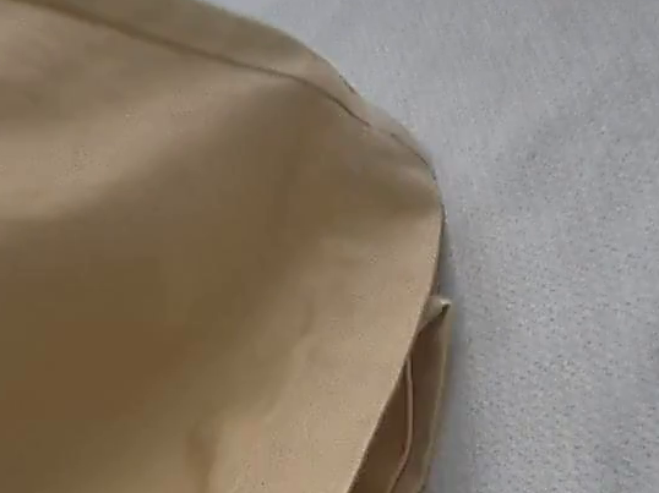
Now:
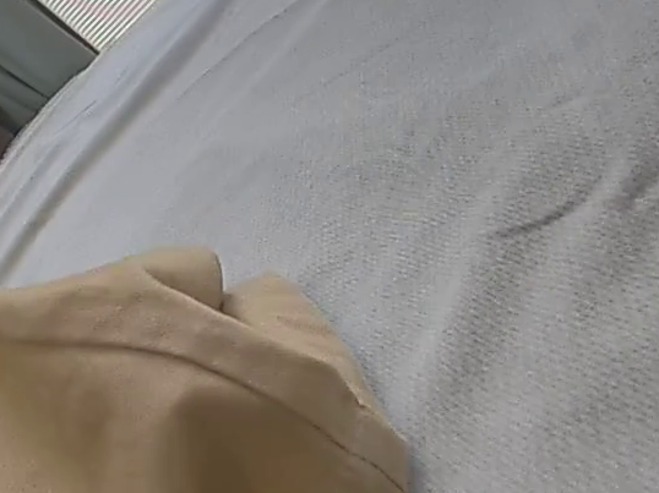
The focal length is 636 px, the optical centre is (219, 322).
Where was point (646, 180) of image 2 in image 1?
out of view
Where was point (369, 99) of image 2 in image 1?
out of view
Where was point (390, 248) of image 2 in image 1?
out of view
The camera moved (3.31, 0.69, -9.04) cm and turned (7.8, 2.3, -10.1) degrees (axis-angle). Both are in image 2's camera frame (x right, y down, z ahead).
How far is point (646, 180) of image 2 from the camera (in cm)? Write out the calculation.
Same point in image 1: out of view, so can't triangulate
Depth ≈ 12.6 cm
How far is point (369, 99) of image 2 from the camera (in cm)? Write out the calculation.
Same point in image 1: out of view, so can't triangulate
Depth ≈ 25.1 cm
